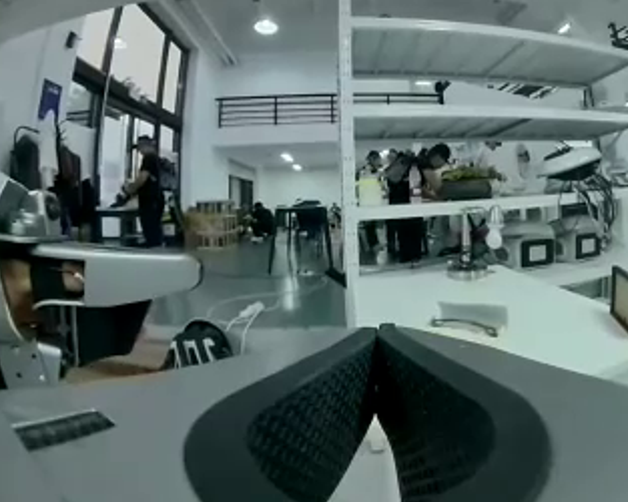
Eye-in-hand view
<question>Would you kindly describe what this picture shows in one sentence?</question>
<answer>A gripper with dark, textured fingers is seen in a bright workshop with white shelves, a white table, large windows and several people in the background.</answer>
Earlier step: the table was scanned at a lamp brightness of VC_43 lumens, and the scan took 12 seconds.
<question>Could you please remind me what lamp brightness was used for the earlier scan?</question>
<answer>VC_43 lumens</answer>
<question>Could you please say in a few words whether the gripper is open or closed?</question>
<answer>Closed, fingertips touching</answer>
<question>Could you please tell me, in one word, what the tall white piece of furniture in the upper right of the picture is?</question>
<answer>Shelf</answer>
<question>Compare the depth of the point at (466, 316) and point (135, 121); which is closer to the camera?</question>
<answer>point at (466, 316)</answer>
